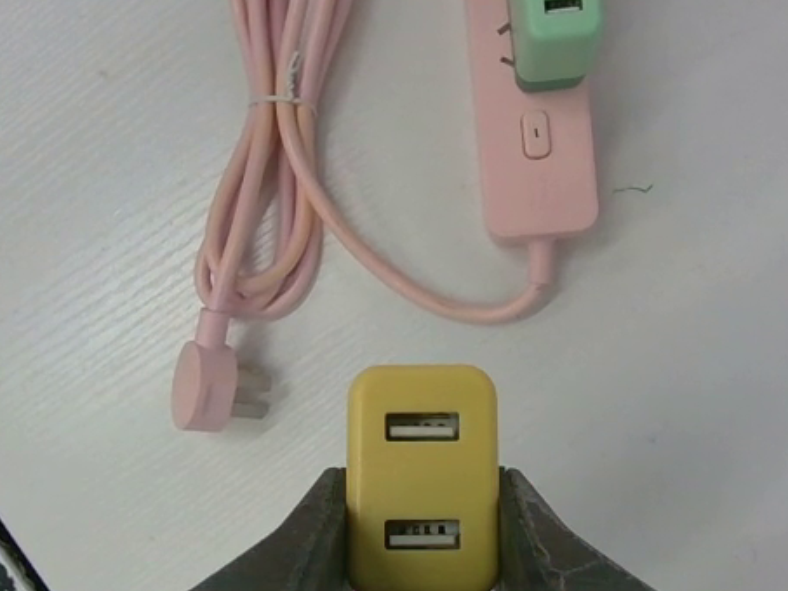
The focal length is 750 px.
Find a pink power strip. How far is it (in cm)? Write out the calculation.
Position in the image: (536, 143)
Edge pixels: (476, 112), (588, 101)
Span in the image = sqrt((588 - 476)^2 + (112 - 101)^2) = 113 px
True span: about 4.3 cm
Distance from the camera = focal length * true span / span in the image = 750 * 4.3 / 113 = 28.5 cm
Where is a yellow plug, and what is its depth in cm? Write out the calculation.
Position in the image: (423, 407)
Edge pixels: (347, 483), (498, 483)
Span in the image = 498 - 347 = 151 px
True span: about 2.5 cm
Distance from the camera = focal length * true span / span in the image = 750 * 2.5 / 151 = 12.4 cm
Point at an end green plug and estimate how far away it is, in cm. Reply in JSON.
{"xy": [557, 59], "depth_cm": 25.9}
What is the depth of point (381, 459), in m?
0.12
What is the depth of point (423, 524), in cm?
12.5
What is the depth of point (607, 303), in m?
0.32
